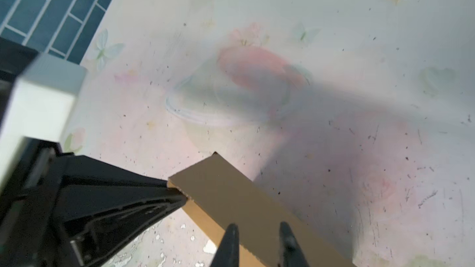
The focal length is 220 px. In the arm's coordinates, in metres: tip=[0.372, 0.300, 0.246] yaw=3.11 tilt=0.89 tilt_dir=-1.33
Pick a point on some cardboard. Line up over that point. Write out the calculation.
Cardboard: at (226, 200)
Where the gripper would land: (308, 211)
Offset right in the image ≈ -0.046 m
Offset up in the image ≈ 0.012 m
Image right, in the arm's axes = (cos(yaw), sin(yaw)) = (cos(3.11), sin(3.11)) = (-1.000, 0.032)
Image up, in the arm's axes = (-sin(yaw), cos(yaw)) = (-0.032, -1.000)
Move = offset right × image right + offset up × image up = -0.046 × (-1.000, 0.032) + 0.012 × (-0.032, -1.000) = (0.046, -0.013) m
New position = tip + move = (0.372, 0.300) + (0.046, -0.013) = (0.418, 0.287) m
Distance to move = √(0.046² + (-0.013)²) = 0.048 m
Lined up before the move (within 0.02 m)? 0.048 ≥ 0.02, so no
